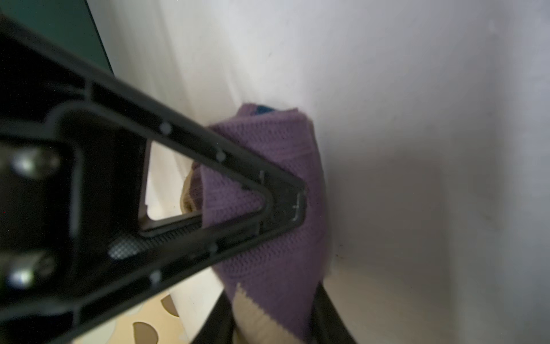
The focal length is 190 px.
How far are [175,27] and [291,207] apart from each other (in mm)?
134

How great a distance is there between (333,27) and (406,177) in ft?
0.167

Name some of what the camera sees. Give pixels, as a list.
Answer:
- purple sock (276, 277)

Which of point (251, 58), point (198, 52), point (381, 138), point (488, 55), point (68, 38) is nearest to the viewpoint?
point (488, 55)

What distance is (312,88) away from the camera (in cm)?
7.3

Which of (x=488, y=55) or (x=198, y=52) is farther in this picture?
(x=198, y=52)

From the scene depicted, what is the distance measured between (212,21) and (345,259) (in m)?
0.128

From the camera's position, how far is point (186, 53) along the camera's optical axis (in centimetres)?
12.4

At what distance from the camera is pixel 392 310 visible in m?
0.081

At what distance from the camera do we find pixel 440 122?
0.172 feet

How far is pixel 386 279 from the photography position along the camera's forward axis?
79 mm

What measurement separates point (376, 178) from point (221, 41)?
9.5 cm

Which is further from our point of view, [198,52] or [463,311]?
[198,52]

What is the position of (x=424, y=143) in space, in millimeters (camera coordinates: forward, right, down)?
(56, 44, -8)

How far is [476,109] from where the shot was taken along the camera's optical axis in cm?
4.7

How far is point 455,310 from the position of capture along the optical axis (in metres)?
0.065

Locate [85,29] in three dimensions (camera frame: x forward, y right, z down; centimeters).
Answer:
(24.8, -24.5, -17.2)

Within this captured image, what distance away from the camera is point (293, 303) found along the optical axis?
0.067m
